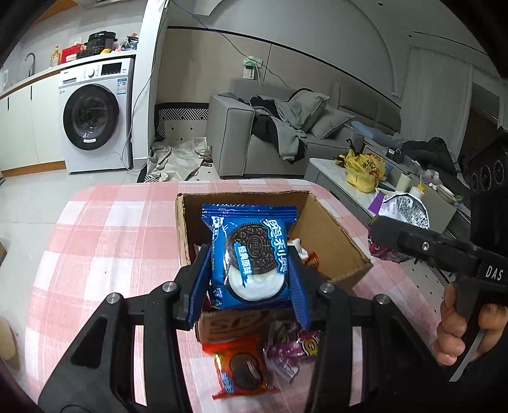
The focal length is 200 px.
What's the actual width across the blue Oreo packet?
4.5 centimetres
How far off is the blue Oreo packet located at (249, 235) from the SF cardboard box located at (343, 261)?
23.2 centimetres
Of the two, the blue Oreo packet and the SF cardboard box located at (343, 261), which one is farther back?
the SF cardboard box
